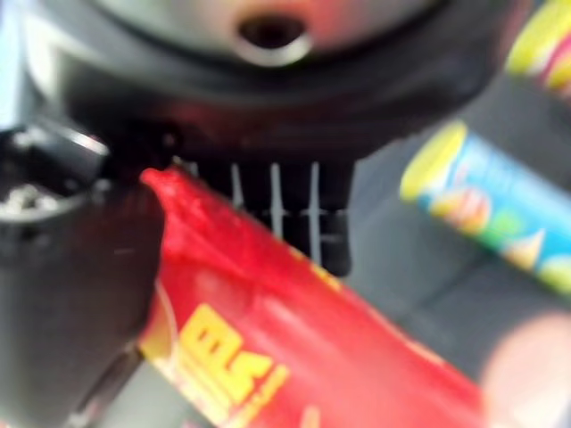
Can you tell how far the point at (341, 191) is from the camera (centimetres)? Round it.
11 cm
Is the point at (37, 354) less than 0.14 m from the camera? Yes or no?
yes
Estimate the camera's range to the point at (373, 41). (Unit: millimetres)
46 mm
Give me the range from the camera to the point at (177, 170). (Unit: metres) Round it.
0.09 m
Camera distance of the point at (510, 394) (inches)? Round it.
10 in
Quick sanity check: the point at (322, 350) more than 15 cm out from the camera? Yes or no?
no
